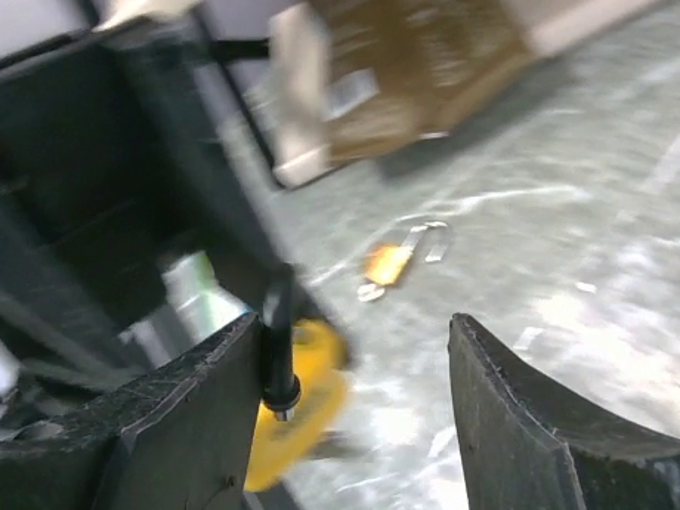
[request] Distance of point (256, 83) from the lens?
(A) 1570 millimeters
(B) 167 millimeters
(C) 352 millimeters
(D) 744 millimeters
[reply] (D)
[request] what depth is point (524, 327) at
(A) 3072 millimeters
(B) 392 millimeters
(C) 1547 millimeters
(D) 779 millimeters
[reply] (B)
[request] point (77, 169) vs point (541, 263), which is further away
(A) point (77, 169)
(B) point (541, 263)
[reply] (B)
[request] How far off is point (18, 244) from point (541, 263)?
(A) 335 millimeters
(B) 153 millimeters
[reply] (A)
